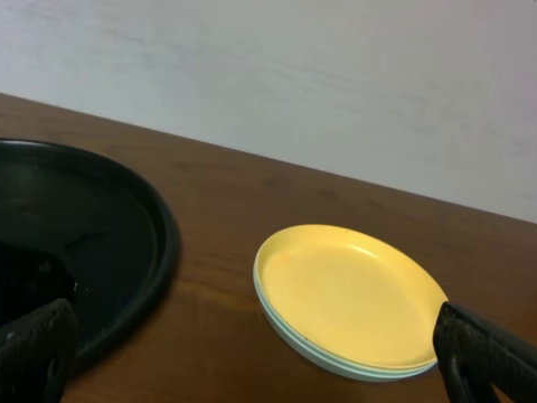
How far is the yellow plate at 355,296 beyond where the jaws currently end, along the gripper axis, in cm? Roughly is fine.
21cm along the approach axis.
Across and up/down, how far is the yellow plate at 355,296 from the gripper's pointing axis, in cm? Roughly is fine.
The gripper should go 10cm right and 16cm down.
